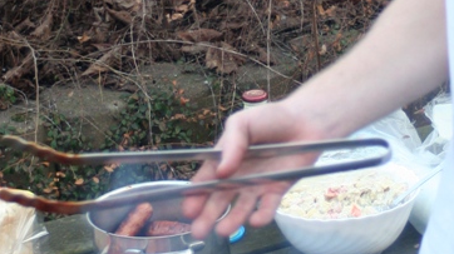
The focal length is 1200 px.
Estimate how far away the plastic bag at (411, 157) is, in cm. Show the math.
Edge pixels: (423, 109), (422, 234)
Real size ≈ 34.5 cm
Apparent size = √((423 − 422)² + (234 − 109)²) = 125 px
Distance = focal length × real size ÷ apparent size = 1200 × 34.5 ÷ 125 = 331.2 cm
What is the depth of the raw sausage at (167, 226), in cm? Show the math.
Edge pixels: (147, 228), (190, 226)
Real size ≈ 9.9 cm
Apparent size = √((190 − 147)² + (228 − 226)²) = 43 px
Distance = focal length × real size ÷ apparent size = 1200 × 9.9 ÷ 43 = 276.3 cm
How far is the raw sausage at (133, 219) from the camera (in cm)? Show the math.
Edge pixels: (148, 202), (123, 235)
Real size ≈ 9.6 cm
Apparent size = √((148 − 123)² + (235 − 202)²) = 41 px
Distance = focal length × real size ÷ apparent size = 1200 × 9.6 ÷ 41 = 281.0 cm
